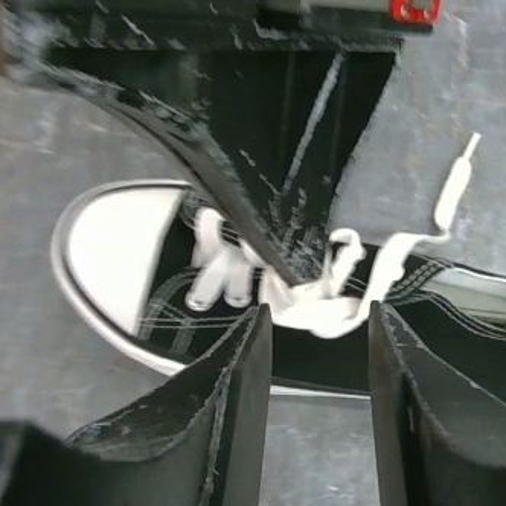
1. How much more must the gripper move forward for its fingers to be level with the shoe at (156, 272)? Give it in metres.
Along the tool axis, the shoe at (156, 272) sits beyond the tool tip by 0.078m.
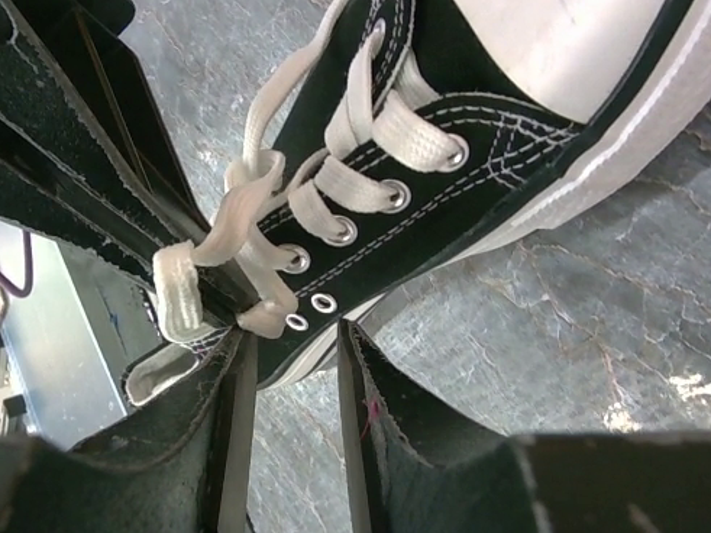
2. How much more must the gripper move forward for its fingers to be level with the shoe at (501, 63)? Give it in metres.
Along the tool axis, the shoe at (501, 63) sits beyond the tool tip by 0.020m.
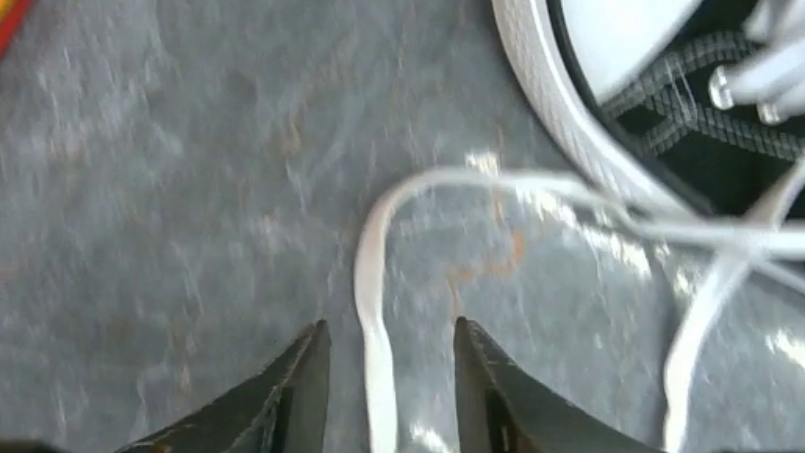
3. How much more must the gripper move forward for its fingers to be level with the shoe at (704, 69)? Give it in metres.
Along the tool axis, the shoe at (704, 69) sits beyond the tool tip by 0.069m.
